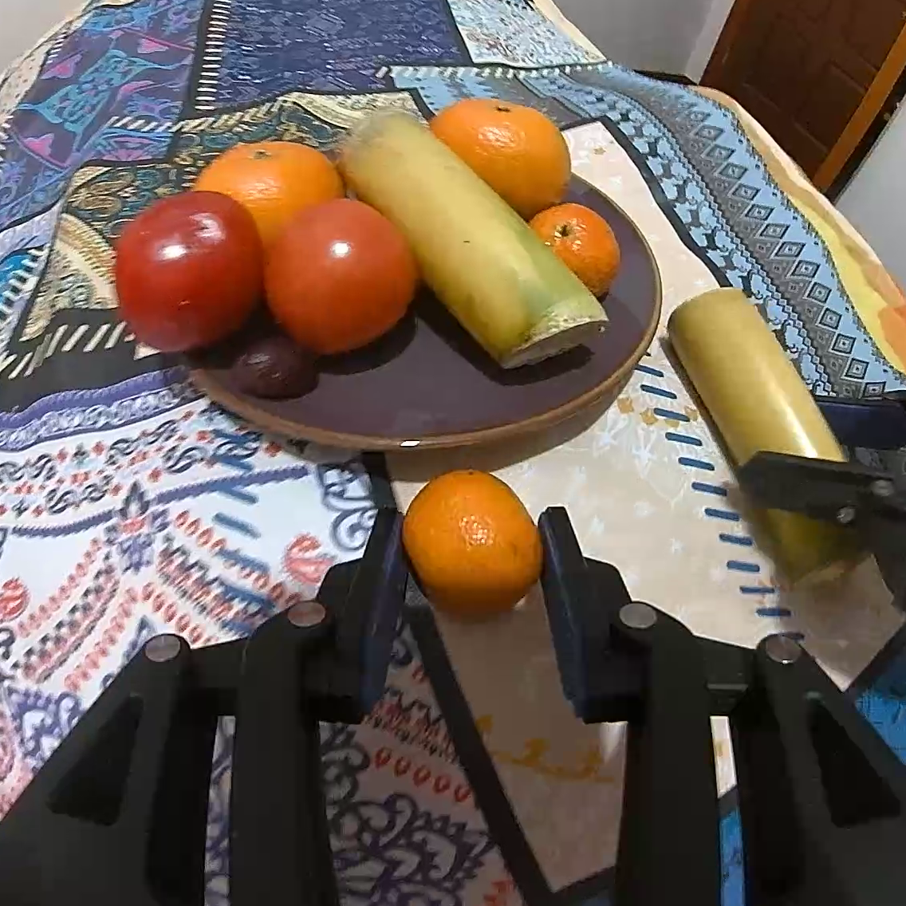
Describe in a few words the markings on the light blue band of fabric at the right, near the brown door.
rows of dark diamond shapes
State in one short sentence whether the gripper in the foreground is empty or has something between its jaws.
The gripper has a small orange fruit between its jaws.
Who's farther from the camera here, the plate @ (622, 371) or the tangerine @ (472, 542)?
the plate
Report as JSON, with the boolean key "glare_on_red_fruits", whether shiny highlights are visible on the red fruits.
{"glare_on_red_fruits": true}
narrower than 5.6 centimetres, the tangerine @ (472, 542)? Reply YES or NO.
YES
